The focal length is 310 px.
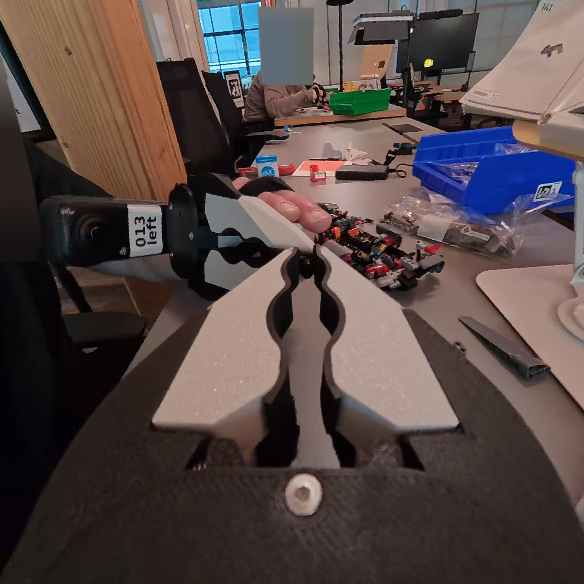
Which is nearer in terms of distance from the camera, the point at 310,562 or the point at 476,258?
the point at 310,562

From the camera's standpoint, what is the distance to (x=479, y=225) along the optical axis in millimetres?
431

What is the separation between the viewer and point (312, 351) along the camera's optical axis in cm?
31.1

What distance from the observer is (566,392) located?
242 mm

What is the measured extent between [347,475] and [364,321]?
0.146 ft

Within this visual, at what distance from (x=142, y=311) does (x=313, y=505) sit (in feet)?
3.02

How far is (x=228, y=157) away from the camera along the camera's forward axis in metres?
1.49

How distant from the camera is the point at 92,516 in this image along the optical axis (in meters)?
0.05

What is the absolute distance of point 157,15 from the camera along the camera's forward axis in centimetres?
383.5

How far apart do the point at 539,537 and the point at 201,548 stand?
0.05 metres

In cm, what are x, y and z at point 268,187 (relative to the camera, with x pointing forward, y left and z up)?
(22.8, 1.6, 7.8)

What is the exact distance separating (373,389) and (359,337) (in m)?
0.02

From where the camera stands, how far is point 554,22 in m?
0.32

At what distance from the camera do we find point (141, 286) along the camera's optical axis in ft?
2.73

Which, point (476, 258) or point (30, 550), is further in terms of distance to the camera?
point (476, 258)

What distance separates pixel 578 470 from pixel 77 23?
2.779 ft

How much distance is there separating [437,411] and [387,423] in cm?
1.1

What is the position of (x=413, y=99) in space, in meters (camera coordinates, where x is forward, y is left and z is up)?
(3.756, -1.540, 2.440)

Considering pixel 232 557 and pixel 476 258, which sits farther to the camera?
pixel 476 258

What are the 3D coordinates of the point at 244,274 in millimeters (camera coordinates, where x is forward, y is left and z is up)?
(195, 28, 11)

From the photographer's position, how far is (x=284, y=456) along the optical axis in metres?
0.23
